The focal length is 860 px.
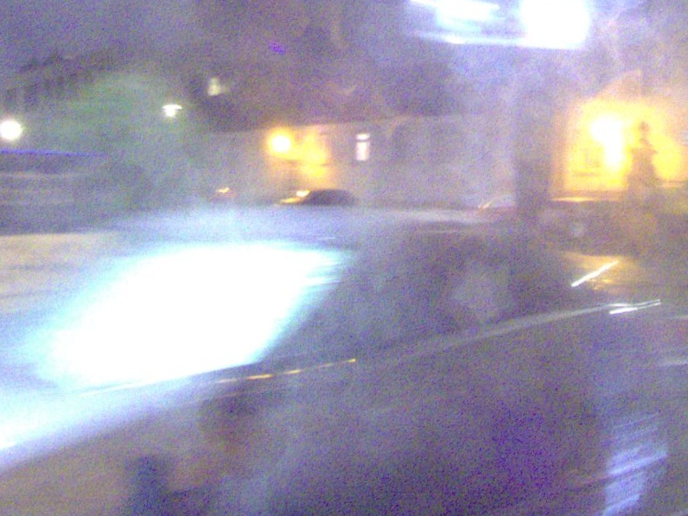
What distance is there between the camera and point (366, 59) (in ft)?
173

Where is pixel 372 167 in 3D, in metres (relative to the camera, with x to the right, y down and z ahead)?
(1.63, -5.04, 48.93)

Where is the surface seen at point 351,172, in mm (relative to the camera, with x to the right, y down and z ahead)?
(441, -4889, 50439)

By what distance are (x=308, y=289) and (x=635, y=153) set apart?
74.4ft

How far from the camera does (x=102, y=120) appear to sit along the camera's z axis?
10.1 metres

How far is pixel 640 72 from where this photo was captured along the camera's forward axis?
35481 mm

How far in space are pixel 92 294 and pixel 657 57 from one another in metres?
35.1

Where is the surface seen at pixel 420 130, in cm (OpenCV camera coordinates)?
(413, -663, 4559)

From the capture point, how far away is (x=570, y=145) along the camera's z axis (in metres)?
38.0

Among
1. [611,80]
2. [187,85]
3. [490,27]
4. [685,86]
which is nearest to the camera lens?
[490,27]

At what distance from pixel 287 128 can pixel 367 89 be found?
6585 millimetres

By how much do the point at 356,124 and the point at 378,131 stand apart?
2.09 metres

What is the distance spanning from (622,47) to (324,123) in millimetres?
21113

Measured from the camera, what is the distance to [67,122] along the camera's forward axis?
10140 mm

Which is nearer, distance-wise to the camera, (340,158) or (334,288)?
(334,288)

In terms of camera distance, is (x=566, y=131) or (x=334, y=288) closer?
(x=334, y=288)

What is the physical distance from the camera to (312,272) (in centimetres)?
288

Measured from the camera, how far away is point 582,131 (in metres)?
37.7

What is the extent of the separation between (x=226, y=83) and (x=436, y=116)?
27207 mm

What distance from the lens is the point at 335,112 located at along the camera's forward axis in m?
51.2

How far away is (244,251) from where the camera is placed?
123 inches

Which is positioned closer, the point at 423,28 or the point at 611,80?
the point at 423,28

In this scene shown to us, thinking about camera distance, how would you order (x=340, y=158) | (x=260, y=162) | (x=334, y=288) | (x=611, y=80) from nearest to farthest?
(x=334, y=288), (x=611, y=80), (x=340, y=158), (x=260, y=162)
